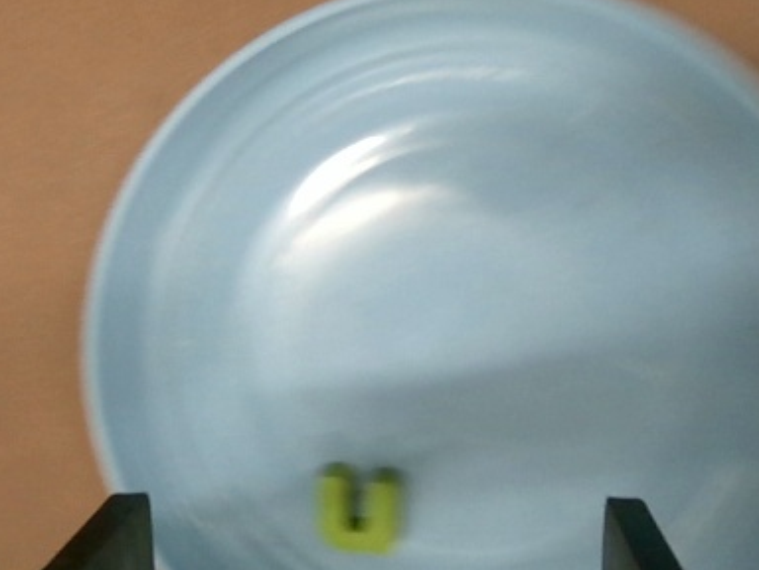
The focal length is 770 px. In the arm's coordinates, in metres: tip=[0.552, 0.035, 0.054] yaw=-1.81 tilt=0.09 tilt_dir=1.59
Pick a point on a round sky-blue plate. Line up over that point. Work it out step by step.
Round sky-blue plate: at (479, 123)
Spot straight below the gripper: (405, 447)
Offset right in the picture ~ 0.022 m
Offset up in the picture ~ 0.090 m
Picture right, in the arm's axes = (cos(yaw), sin(yaw)) = (cos(-1.81), sin(-1.81)) = (-0.237, -0.972)
Picture up, in the arm's axes = (-sin(yaw), cos(yaw)) = (0.972, -0.237)
Move = offset right * picture right + offset up * picture up = 0.022 * (-0.237, -0.972) + 0.090 * (0.972, -0.237) = (0.082, -0.043) m
Target = tip + move = (0.552, 0.035) + (0.082, -0.043) = (0.634, -0.008) m
Length of the move = sqrt(0.082**2 + (-0.043)**2) = 0.093 m
Already lined up (within 0.02 m)? 0.093 >= 0.02, so no
